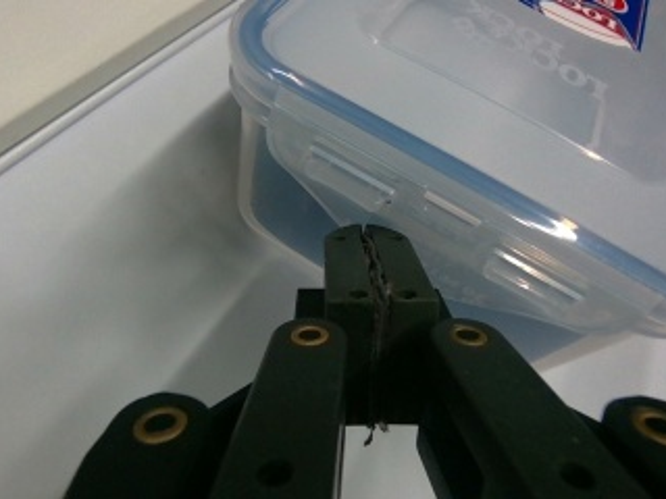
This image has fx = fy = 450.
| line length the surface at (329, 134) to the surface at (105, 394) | 8.9 cm |
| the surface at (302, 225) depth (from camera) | 12.9 cm |
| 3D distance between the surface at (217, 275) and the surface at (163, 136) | 6.0 cm |
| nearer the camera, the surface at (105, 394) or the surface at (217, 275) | The surface at (105, 394) |
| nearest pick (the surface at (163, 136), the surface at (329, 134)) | The surface at (329, 134) |
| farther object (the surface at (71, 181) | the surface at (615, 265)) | The surface at (71, 181) |
